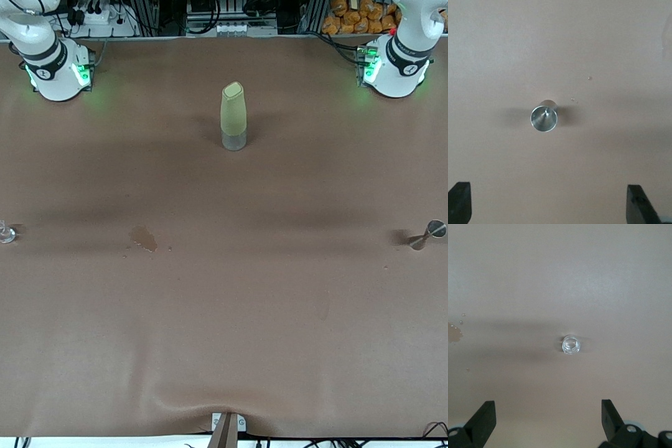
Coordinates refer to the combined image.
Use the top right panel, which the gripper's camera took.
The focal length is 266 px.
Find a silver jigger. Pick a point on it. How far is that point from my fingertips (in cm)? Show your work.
Where the fingertips would meet: at (549, 197), depth ≈ 16.4 cm
Silver jigger: at (544, 118), depth ≈ 51.3 cm
Ahead = object depth - fingertip depth = 51.3 - 16.4 = 34.9 cm
Right of the fingertips ≈ -3.1 cm
Down from the fingertips ≈ -2.1 cm
Distance = √(ahead² + right² + down²) = √(34.9² + (-3.1)² + (-2.1)²) = 35.1 cm
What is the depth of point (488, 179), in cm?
61.3
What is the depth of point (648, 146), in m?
0.606
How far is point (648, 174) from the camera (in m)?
0.613
